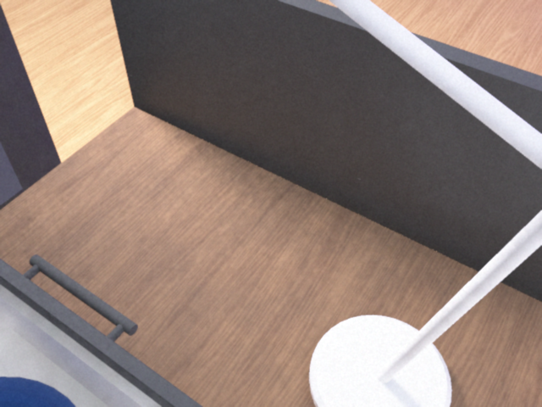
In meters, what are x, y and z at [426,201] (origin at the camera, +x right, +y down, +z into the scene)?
(0.162, -0.002, 0.587)

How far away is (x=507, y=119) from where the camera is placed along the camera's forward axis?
0.26m

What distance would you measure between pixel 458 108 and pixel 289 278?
0.24 metres

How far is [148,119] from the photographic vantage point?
0.75m

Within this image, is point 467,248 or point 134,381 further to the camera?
point 467,248

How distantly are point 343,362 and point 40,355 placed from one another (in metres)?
0.28

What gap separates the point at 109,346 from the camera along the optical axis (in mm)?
408

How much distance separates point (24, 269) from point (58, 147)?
134.7cm

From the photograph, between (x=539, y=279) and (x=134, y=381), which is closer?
(x=134, y=381)

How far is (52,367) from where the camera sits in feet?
1.66

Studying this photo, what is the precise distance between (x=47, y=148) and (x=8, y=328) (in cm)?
55.5

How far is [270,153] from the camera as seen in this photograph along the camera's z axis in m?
0.68

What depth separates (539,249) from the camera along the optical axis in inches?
21.41

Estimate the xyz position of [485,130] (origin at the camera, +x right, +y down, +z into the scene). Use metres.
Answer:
(0.187, -0.064, 0.492)

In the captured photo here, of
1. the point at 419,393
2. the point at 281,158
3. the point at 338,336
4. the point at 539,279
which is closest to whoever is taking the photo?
the point at 419,393

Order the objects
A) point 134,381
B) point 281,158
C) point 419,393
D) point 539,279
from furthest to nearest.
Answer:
point 281,158, point 539,279, point 419,393, point 134,381

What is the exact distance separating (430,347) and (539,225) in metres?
0.27

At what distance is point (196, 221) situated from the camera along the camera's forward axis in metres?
0.64

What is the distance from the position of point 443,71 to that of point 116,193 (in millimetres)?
479

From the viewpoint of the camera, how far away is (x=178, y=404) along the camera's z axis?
380 millimetres

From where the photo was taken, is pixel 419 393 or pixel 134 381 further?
pixel 419 393

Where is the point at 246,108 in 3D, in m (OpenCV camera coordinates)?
(-0.029, -0.110, 0.656)

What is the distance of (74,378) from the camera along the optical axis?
496mm
